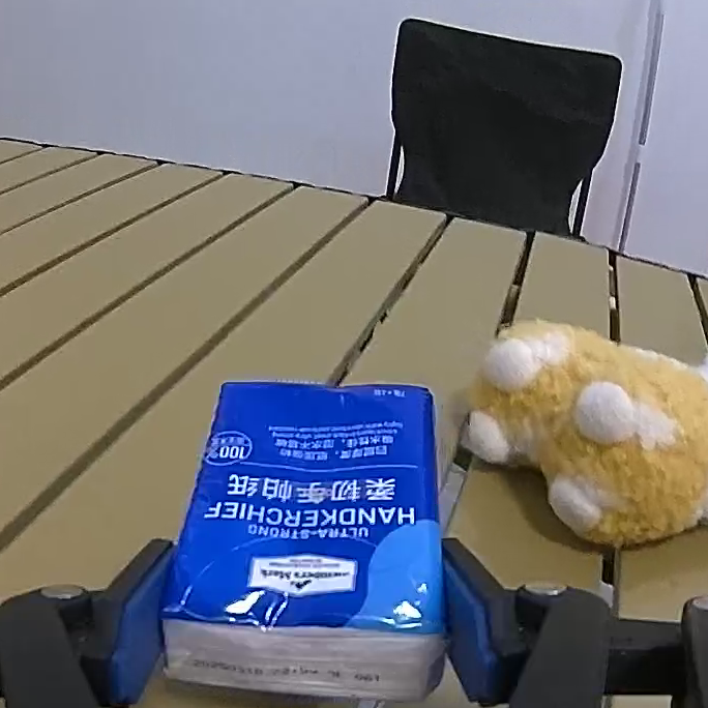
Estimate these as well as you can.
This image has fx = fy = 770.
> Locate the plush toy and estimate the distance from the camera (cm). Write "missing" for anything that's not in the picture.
(621,442), 21.6 cm
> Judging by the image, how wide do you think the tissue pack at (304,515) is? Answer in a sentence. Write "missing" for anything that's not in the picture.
The real width of the tissue pack at (304,515) is roughly 4.9 cm.
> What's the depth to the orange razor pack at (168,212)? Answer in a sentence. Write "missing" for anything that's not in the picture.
missing
